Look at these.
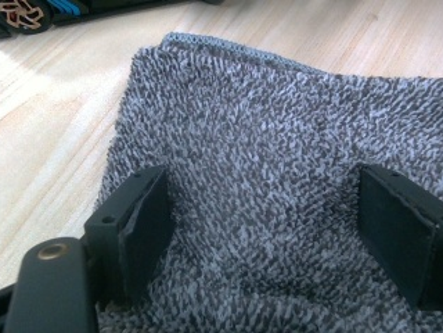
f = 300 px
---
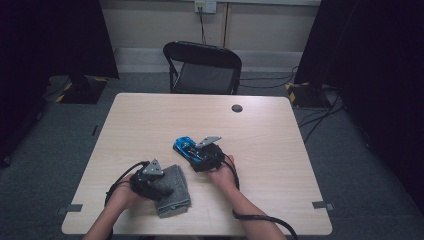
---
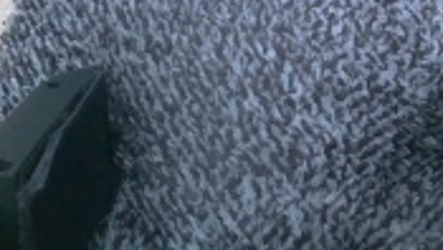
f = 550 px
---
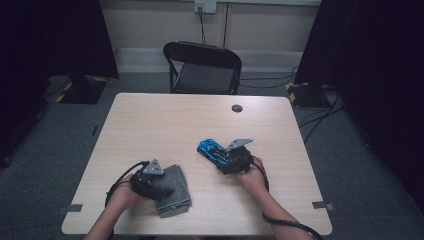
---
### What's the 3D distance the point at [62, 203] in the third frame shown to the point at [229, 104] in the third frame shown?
31 mm.

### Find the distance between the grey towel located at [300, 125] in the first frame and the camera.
94 mm.

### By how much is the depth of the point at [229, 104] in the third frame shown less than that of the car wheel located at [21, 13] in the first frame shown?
51 mm.

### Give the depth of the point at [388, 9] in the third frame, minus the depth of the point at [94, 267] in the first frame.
32 mm.

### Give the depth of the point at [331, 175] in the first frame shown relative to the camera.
89 mm.

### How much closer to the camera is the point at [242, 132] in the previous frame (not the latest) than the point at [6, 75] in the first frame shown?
52 mm.

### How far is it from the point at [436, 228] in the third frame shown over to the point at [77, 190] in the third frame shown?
56 mm.

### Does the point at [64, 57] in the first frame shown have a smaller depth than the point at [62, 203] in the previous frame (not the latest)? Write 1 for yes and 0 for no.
0

